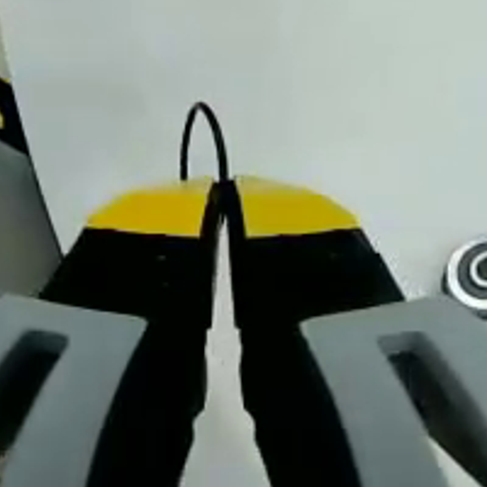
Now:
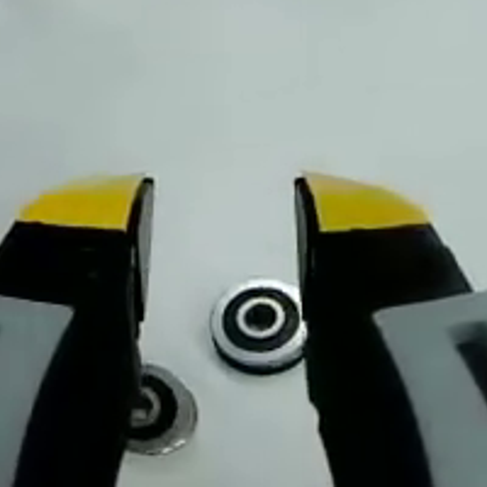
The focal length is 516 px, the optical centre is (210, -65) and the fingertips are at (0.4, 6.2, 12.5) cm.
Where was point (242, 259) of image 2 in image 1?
[465, 214]
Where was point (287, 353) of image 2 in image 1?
out of view
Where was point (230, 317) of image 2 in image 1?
[463, 268]
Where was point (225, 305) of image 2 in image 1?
[459, 257]
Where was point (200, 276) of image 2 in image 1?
[431, 229]
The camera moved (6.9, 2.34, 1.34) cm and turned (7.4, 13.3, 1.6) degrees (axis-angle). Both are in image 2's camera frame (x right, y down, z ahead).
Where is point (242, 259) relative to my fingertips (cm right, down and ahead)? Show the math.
In image 1: (465, 214)
Lens distortion: too large to triangulate
Depth by eye ≈ 21.0 cm
Right of the camera ≈ 1.5 cm
Down from the camera ≈ 15.4 cm
From the fingertips = (right, down, depth) - fingertips = (1.5, 15.4, 21.0) - (0.4, 6.2, 12.5) = (1.1, 9.2, 8.5) cm
If I closed now, would that point be between the fingertips? no
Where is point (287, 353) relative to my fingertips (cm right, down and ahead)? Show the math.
In image 1: out of view, so can't triangulate
Depth by eye ≈ 15.1 cm
Right of the camera ≈ 3.0 cm
Down from the camera ≈ 16.4 cm
From the fingertips = (right, down, depth) - fingertips = (3.0, 16.4, 15.1) - (0.4, 6.2, 12.5) = (2.6, 10.2, 2.6) cm
If I closed now, would that point be between the fingertips? no
